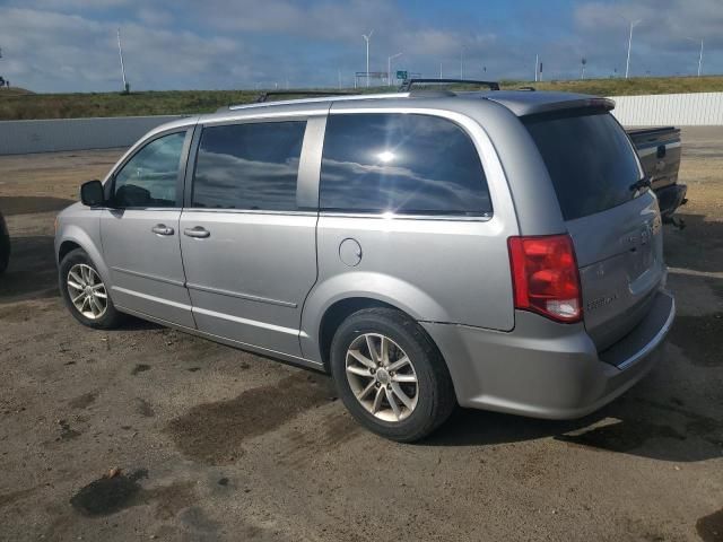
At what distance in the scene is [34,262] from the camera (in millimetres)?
8070

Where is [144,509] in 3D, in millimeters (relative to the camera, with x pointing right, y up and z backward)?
(-1025, -1126, -2922)

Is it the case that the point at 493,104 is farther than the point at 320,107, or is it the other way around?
the point at 320,107

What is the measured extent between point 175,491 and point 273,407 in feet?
3.16

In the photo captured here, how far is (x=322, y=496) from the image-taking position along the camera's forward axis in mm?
2988

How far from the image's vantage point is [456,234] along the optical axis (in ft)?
9.67

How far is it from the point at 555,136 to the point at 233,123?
208cm

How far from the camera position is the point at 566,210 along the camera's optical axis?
2.92 meters

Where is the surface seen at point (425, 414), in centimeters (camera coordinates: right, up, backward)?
(33, -75, -321)

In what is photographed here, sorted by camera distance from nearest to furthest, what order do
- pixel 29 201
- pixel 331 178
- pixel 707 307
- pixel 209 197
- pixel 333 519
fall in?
pixel 333 519 → pixel 331 178 → pixel 209 197 → pixel 707 307 → pixel 29 201

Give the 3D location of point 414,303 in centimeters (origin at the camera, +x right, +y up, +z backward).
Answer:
(26, -16, -309)

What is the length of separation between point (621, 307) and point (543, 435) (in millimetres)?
846

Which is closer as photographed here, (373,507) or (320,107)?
(373,507)

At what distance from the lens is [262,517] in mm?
2844

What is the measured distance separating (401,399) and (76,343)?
124 inches

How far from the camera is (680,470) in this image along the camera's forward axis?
308cm

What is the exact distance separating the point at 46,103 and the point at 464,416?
5937cm

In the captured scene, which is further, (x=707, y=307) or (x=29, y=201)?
(x=29, y=201)

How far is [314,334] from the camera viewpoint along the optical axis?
3.63 meters

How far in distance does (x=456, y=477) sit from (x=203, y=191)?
244 cm

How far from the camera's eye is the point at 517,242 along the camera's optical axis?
110 inches

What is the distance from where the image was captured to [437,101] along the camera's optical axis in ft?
10.5

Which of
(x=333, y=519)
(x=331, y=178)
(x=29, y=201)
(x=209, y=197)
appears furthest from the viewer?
(x=29, y=201)
